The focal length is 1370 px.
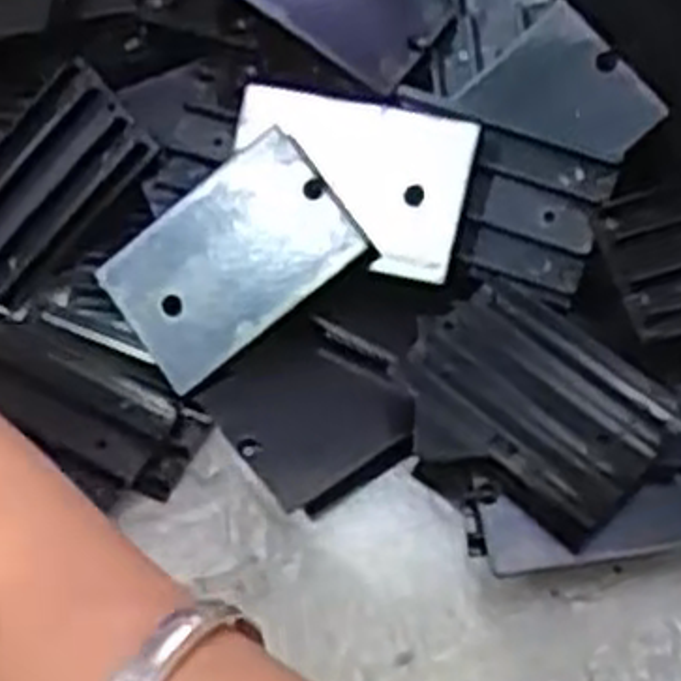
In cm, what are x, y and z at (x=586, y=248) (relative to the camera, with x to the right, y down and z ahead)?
(5.5, -2.0, 31.0)

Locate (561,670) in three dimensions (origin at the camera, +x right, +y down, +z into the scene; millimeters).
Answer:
(46, 69, 286)

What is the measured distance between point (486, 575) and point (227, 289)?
0.086 meters

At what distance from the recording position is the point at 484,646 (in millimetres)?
290

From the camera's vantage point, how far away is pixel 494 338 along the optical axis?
0.301 m

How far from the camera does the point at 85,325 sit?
32.8 cm

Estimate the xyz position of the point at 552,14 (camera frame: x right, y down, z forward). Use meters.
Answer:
(0.049, -0.075, 0.323)

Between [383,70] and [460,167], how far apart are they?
29 mm

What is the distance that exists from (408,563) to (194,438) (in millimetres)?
57

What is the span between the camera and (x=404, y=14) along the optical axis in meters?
0.325

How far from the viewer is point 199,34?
0.330 metres

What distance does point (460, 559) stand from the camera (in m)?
0.298

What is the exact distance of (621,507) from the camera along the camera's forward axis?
288 millimetres

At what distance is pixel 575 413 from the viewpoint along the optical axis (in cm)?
29.4

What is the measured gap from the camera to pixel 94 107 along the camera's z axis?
0.333m

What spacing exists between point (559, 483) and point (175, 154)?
0.393ft

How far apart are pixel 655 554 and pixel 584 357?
44mm

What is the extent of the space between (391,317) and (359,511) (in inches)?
1.72
